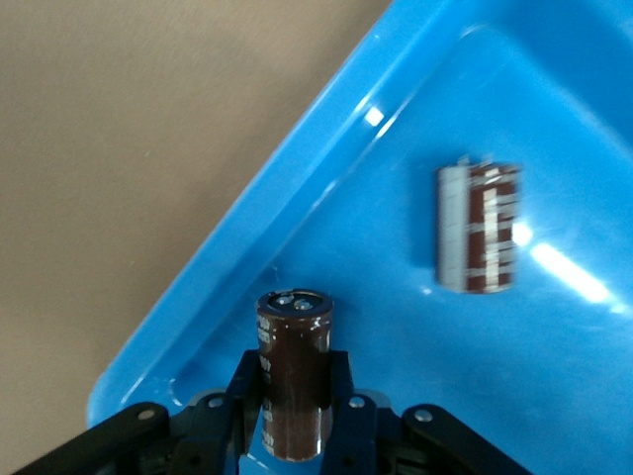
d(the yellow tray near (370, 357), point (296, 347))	yellow tray not visible
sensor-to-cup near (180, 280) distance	not visible
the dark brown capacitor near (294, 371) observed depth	139 mm
